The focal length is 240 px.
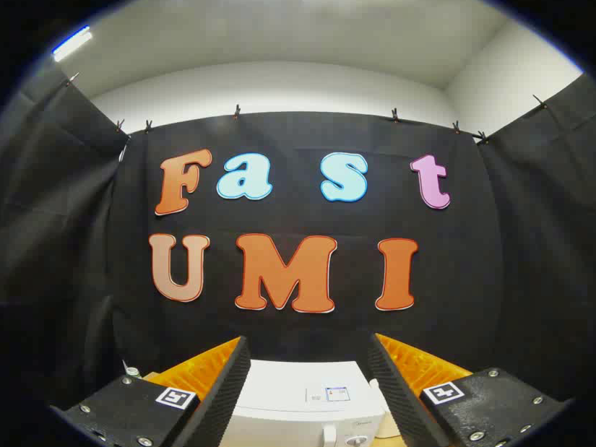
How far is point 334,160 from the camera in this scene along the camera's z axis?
891 millimetres

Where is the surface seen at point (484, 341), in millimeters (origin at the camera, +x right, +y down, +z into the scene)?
(771, 539, 620)

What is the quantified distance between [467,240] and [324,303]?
0.633 m

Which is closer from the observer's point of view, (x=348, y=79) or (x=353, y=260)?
(x=353, y=260)

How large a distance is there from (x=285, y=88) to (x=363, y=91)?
2.068ft

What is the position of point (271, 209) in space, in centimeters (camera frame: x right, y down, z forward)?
(-9.5, -5.7, 84.1)

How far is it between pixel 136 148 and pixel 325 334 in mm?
1302

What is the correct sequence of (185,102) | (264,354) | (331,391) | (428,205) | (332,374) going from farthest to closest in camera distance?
(185,102)
(428,205)
(264,354)
(332,374)
(331,391)

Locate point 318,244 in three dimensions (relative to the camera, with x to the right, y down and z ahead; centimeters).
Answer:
(7.0, 8.0, 78.4)

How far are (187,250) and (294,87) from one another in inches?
62.33

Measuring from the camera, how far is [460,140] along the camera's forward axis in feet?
3.084

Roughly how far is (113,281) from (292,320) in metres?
0.816

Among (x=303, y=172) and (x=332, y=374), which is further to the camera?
(x=303, y=172)

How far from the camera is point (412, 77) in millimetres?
1758

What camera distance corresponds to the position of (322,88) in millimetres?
1586

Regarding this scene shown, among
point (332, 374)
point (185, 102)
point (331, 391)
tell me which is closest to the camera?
point (331, 391)

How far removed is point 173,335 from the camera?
2.436 ft

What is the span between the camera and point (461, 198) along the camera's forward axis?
2.724 feet

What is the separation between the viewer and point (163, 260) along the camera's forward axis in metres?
0.815

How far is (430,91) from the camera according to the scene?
5.639 ft

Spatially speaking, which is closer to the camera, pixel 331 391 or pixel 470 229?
pixel 331 391

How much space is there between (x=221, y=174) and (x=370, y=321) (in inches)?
33.37

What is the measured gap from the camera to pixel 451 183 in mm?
860
